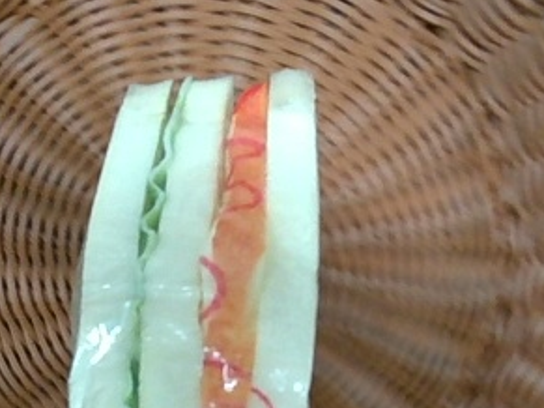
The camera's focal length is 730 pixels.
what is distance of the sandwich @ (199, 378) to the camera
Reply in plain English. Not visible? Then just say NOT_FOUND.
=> Roughly 135 millimetres from the viewpoint.
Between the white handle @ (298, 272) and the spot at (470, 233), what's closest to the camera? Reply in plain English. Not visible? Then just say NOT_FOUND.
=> NOT_FOUND
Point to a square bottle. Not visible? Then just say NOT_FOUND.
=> NOT_FOUND
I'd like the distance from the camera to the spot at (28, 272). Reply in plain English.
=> Somewhere near 266 millimetres.
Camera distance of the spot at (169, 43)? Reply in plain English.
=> 256 millimetres from the camera.
